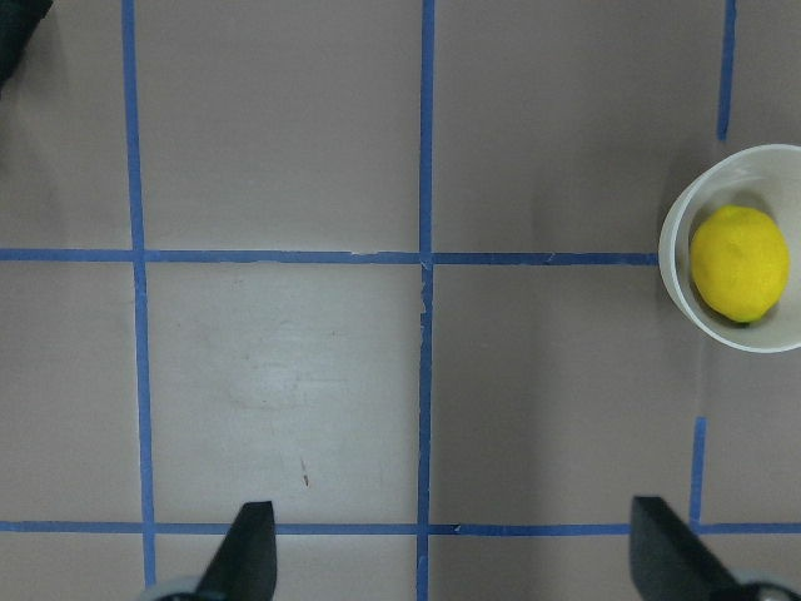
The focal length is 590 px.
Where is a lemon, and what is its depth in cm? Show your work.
Position in the image: (739, 247)
Opposite edges: (702, 224), (778, 300)
Size in the image = √((778 - 702)² + (300 - 224)²) = 107 px
True size ≈ 8.5 cm
Depth = focal length · true size / size in the image = 590 · 8.5 / 107 = 46.9 cm
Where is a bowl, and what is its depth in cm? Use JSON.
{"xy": [760, 178], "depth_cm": 48.1}
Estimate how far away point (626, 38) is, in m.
0.46
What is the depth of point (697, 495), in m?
0.53
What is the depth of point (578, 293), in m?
0.50
